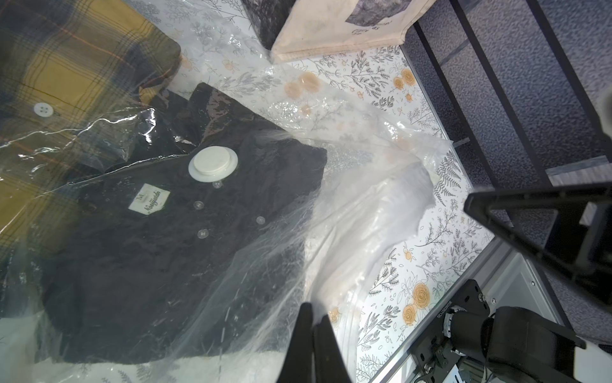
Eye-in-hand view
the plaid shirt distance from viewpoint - 21.3 cm
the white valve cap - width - 5.9 cm
